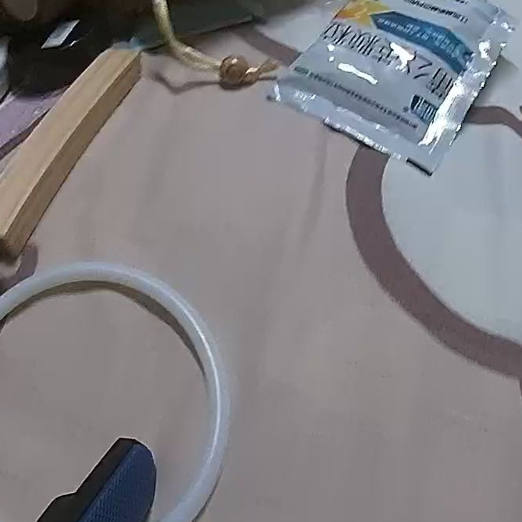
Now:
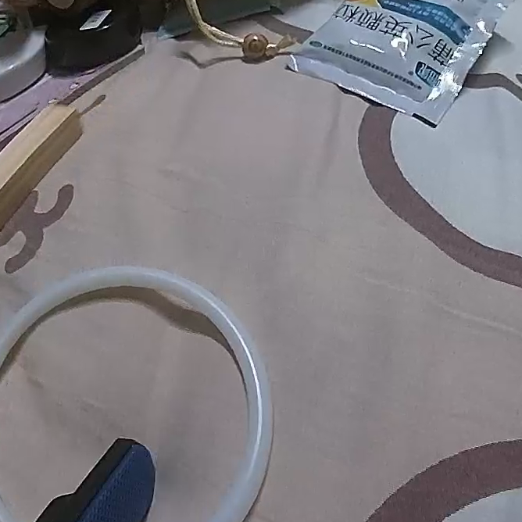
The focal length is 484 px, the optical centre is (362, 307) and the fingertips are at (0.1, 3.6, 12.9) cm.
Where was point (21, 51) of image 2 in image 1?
out of view
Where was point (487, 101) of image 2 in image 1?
[487, 142]
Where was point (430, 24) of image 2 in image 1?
[430, 50]
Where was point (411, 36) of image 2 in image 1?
[408, 64]
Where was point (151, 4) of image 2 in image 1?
[122, 13]
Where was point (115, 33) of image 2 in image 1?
[81, 50]
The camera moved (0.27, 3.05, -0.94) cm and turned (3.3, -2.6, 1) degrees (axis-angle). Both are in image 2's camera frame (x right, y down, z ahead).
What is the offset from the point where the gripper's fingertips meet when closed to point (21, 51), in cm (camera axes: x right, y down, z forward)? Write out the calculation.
Match in image 1: out of view, so can't triangulate
Estimated depth ≈ 15.8 cm
Right of the camera ≈ -15.7 cm
Down from the camera ≈ -11.8 cm
From the fingertips = (right, down, depth) - fingertips = (-15.7, -11.8, 15.8) - (0.1, 3.6, 12.9) = (-15.8, -15.4, 2.9) cm
Is that point where the fingertips would close? no
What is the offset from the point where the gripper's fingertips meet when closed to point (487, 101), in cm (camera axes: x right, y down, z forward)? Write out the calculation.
Match in image 1: (487, 142)
Lens distortion: too large to triangulate
Estimated depth ≈ 17.6 cm
Right of the camera ≈ 5.0 cm
Down from the camera ≈ -8.2 cm
From the fingertips = (right, down, depth) - fingertips = (5.0, -8.2, 17.6) - (0.1, 3.6, 12.9) = (4.9, -11.8, 4.7) cm
Is that point where the fingertips would close? no
